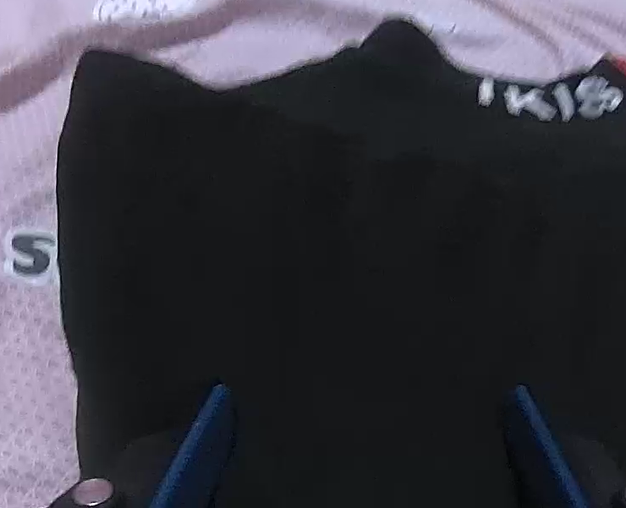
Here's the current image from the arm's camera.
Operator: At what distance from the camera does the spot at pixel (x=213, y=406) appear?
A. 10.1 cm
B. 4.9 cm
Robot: A
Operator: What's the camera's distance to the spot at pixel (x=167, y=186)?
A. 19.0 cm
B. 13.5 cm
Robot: B
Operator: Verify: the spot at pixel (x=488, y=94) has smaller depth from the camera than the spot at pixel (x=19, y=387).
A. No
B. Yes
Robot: A
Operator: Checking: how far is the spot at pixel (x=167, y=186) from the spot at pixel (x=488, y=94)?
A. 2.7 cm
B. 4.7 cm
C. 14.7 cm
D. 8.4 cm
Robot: C
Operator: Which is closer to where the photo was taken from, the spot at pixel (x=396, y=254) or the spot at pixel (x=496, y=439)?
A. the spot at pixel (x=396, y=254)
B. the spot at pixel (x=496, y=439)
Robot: B
